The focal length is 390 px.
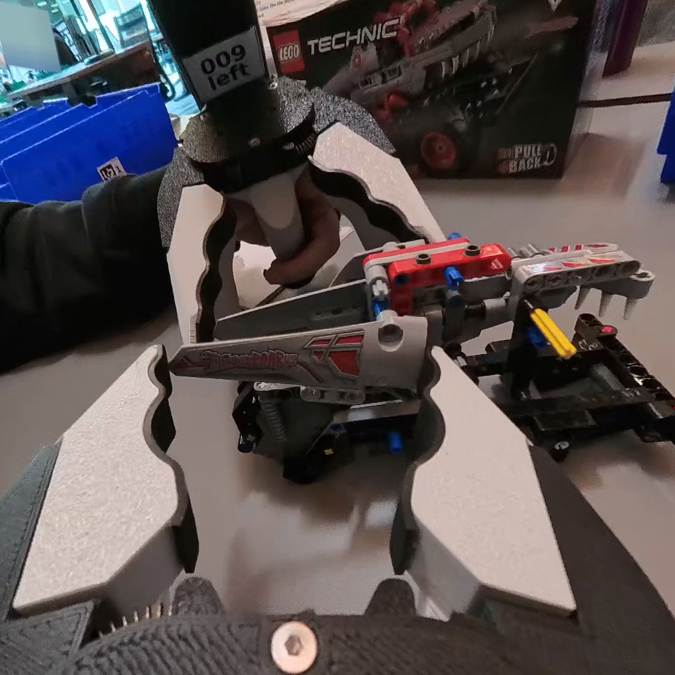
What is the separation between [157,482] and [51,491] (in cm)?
2.0

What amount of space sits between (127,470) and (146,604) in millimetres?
25

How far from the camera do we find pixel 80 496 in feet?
0.215

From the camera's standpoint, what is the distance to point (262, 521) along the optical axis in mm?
173

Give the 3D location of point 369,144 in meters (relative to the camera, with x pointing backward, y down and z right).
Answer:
(-0.199, -0.091, 0.013)

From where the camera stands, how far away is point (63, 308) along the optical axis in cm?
29.8

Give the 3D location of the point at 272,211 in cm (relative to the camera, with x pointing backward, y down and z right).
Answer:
(-22.9, -7.2, -4.0)

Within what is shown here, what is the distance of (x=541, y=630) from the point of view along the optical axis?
0.055 metres

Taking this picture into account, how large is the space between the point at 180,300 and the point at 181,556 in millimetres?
129

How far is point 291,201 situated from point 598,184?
0.815 ft

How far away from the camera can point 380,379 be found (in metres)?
0.133

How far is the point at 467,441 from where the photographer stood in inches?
3.53

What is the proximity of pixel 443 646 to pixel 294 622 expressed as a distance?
19 mm

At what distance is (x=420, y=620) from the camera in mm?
51

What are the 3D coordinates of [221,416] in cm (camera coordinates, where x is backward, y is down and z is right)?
(-22.7, 4.9, -7.3)

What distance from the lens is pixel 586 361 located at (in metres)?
0.181

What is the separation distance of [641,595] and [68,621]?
0.085 meters

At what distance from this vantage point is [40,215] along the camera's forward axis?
0.297 metres
